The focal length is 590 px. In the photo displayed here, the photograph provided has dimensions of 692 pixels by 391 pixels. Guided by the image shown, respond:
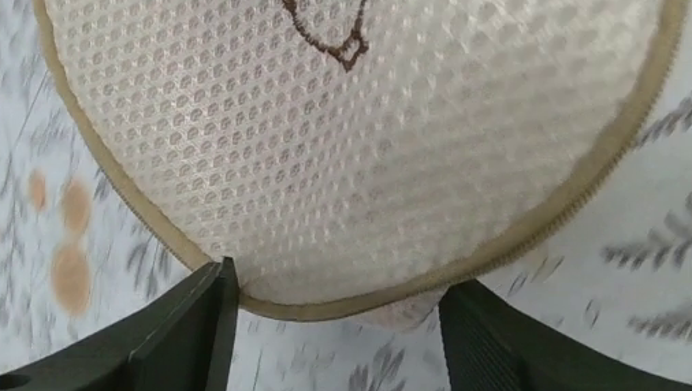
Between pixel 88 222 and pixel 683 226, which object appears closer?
pixel 683 226

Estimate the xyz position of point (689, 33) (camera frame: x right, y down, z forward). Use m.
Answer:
(0.084, -0.040, 0.143)

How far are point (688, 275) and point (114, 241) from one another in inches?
9.65

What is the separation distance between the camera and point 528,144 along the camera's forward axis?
0.106 metres

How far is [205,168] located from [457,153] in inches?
2.37

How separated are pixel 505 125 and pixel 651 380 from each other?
0.049 m

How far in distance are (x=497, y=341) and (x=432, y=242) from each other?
0.030 m

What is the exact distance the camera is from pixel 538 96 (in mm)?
103

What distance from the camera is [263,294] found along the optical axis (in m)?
0.142

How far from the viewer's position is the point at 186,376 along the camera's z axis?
10.3cm

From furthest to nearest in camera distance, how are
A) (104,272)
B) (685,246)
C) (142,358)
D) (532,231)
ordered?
(104,272)
(685,246)
(532,231)
(142,358)

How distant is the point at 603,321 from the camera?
0.524 ft

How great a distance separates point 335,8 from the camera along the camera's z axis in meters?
0.114

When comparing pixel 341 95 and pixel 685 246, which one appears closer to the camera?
pixel 341 95

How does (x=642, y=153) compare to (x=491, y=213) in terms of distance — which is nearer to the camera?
(x=491, y=213)

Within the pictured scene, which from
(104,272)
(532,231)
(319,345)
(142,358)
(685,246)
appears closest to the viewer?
(142,358)

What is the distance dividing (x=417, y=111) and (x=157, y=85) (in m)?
0.064

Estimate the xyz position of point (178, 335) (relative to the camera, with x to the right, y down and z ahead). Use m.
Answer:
(-0.028, 0.023, 0.098)

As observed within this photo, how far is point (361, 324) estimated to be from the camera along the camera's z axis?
206mm

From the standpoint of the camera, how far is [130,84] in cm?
14.1

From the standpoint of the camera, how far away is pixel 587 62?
0.323ft

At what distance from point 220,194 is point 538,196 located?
7.2 cm

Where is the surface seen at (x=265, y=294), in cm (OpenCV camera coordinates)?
(-1.9, 2.4, 14.1)
